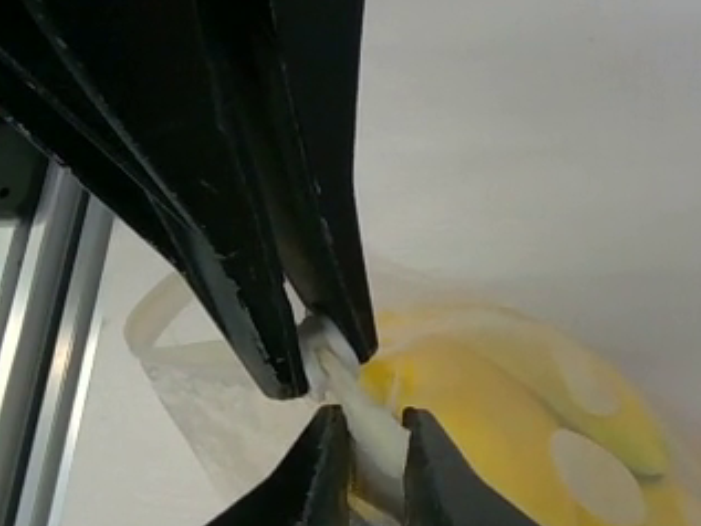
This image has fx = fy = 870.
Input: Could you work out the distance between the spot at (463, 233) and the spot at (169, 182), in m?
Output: Roughly 0.303 m.
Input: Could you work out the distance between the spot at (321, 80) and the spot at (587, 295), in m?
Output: Roughly 0.285 m.
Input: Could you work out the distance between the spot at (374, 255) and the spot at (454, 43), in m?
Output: Roughly 0.124 m.
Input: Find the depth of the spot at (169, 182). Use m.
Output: The camera is 0.113 m from the spot at (169, 182).
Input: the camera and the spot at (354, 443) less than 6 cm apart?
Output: no
